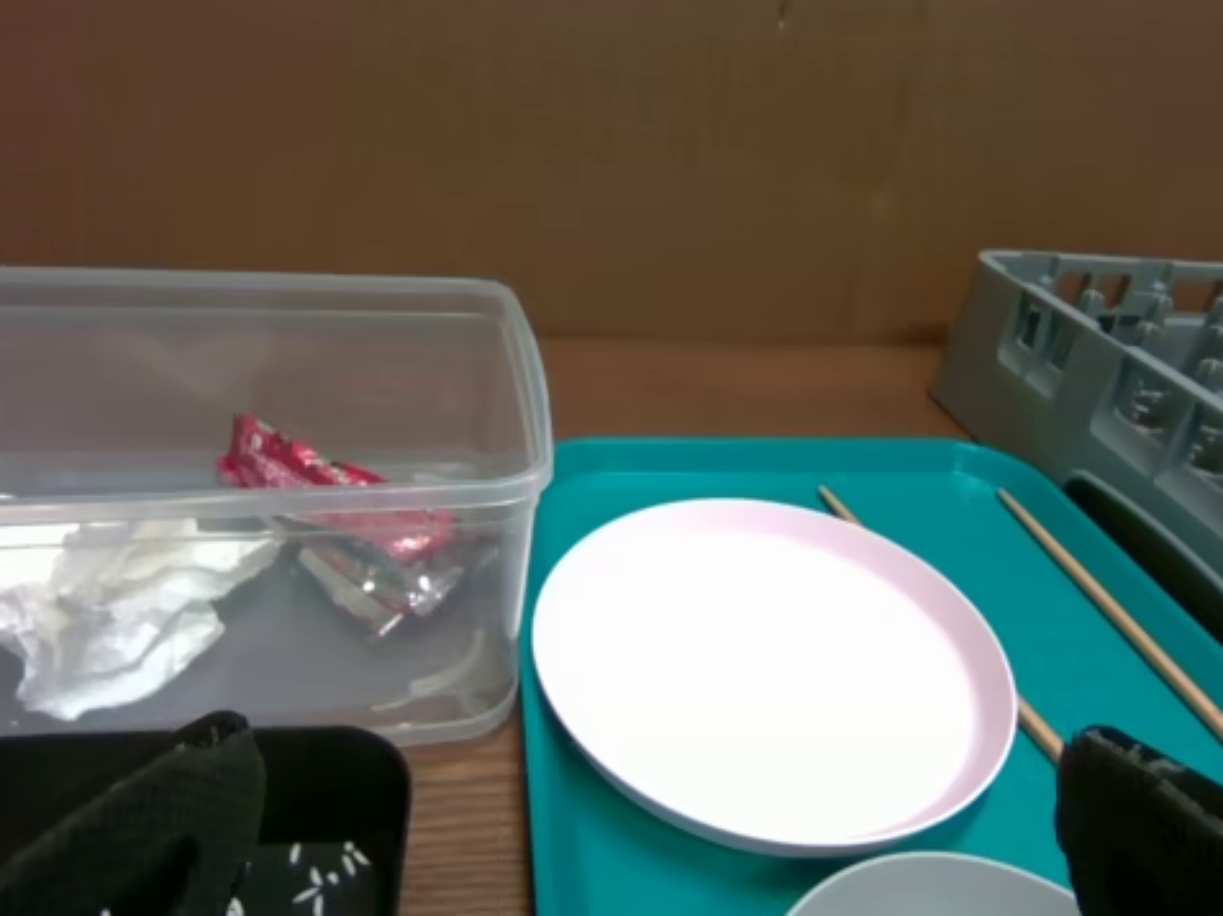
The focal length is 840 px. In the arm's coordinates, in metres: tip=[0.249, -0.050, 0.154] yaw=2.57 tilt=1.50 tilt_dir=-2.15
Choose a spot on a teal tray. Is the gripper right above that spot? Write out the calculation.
Teal tray: pixel (624, 871)
Going straight down, the gripper lands: below the image
Gap right in the image ≈ 0.008 m
Gap up in the image ≈ 0.093 m
Image right, in the arm's axes = (cos(yaw), sin(yaw)) = (cos(2.57), sin(2.57)) = (-0.841, 0.541)
Image up, in the arm's axes = (-sin(yaw), cos(yaw)) = (-0.541, -0.841)
Move = gap right · image right + gap up · image up = 0.008 · (-0.841, 0.541) + 0.093 · (-0.541, -0.841) = (-0.057, -0.074) m
New position = tip + move = (0.249, -0.050) + (-0.057, -0.074) = (0.192, -0.124) m
Distance to move = √((-0.057)² + (-0.074)²) = 0.093 m
Lined up (within 0.02 m)? 0.093 ≥ 0.02, so no
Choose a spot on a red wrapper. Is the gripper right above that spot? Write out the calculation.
Red wrapper: pixel (265, 460)
Going straight down, the gripper lands: below the image
Gap right in the image ≈ -0.159 m
Gap up in the image ≈ 0.246 m
Image right, in the arm's axes = (cos(yaw), sin(yaw)) = (cos(2.57), sin(2.57)) = (-0.841, 0.541)
Image up, in the arm's axes = (-sin(yaw), cos(yaw)) = (-0.541, -0.841)
Move = gap right · image right + gap up · image up = -0.159 · (-0.841, 0.541) + 0.246 · (-0.541, -0.841) = (0.001, -0.293) m
New position = tip + move = (0.249, -0.050) + (0.001, -0.293) = (0.250, -0.343) m
Distance to move = √(0.001² + (-0.293)²) = 0.293 m
Lined up (within 0.02 m)? 0.293 ≥ 0.02, so no
